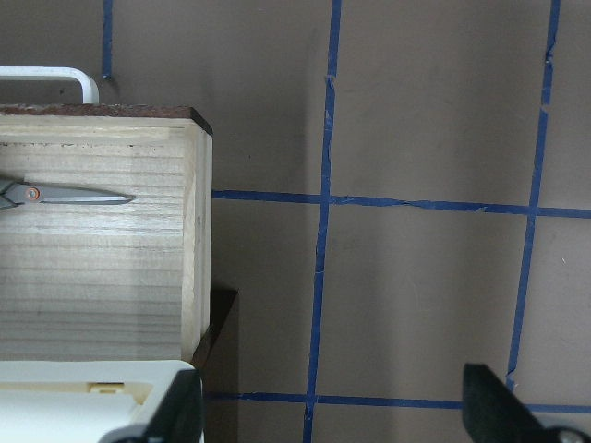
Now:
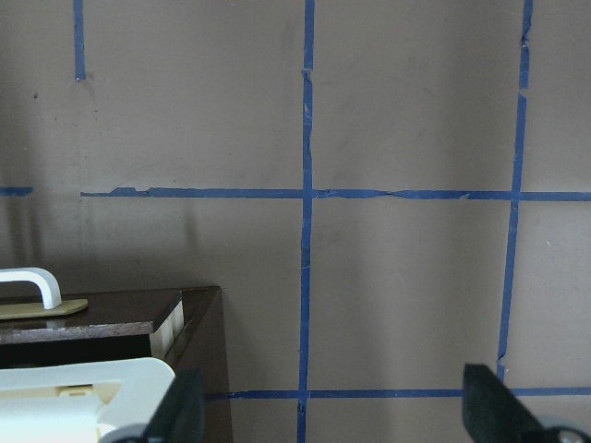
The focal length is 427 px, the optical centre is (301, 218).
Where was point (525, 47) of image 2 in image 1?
[549, 63]
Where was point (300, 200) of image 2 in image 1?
[317, 206]
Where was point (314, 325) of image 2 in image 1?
[325, 330]
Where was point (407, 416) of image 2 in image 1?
[414, 426]
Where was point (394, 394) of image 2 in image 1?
[402, 403]
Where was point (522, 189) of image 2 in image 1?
[539, 204]
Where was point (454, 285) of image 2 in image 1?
[467, 297]
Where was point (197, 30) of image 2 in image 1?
[223, 34]
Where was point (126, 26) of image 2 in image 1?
[153, 26]
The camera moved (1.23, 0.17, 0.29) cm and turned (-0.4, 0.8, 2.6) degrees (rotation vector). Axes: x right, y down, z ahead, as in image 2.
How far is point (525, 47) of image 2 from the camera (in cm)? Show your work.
Match in image 1: (549, 63)
Lens distortion: small
Without the rotation = (549, 63) rotated by (0.4, -0.8, -2.6) degrees = (534, 50)
Parallax in x = 534 - 525 = 9 px, too small to triangulate
Estimated depth ≈ 46.7 cm
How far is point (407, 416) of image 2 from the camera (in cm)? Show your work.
Match in image 1: (414, 426)
Lens distortion: small
Without the rotation = (414, 426) rotated by (0.4, -0.8, -2.6) degrees = (416, 416)
Parallax in x = 416 - 407 = 9 px, too small to triangulate
Estimated depth ≈ 51.8 cm
